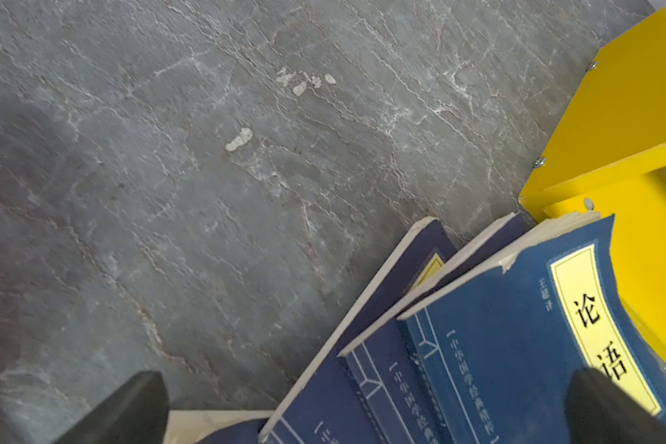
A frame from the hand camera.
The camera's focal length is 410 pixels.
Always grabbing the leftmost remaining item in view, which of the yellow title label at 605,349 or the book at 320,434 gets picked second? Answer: the yellow title label
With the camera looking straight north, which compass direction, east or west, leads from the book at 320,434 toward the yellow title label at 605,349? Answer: east
